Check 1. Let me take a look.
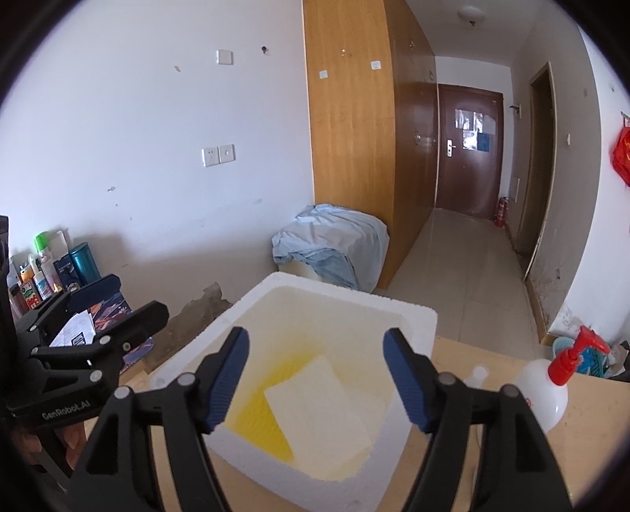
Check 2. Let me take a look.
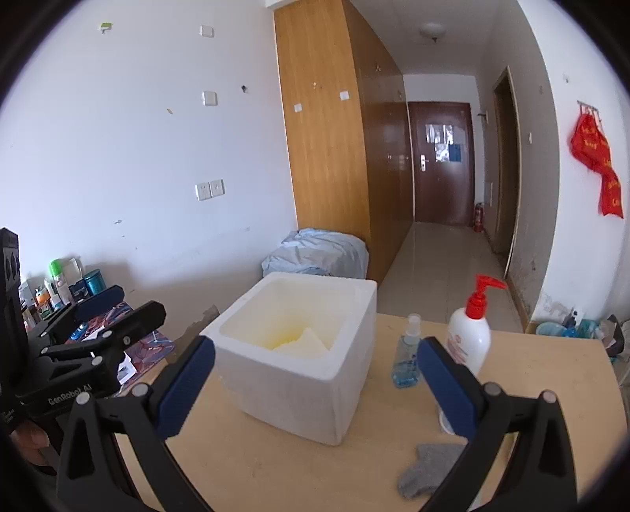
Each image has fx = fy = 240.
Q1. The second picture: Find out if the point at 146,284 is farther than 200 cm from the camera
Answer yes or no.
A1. no

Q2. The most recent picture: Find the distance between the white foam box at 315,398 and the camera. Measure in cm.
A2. 20.5 cm

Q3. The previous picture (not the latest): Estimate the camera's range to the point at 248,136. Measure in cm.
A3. 107.6 cm

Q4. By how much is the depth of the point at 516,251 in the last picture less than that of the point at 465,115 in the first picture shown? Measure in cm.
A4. 90.5 cm

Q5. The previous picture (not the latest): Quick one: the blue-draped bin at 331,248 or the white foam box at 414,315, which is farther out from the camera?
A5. the blue-draped bin

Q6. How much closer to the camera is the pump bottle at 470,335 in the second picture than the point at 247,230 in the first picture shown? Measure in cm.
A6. 102.4 cm

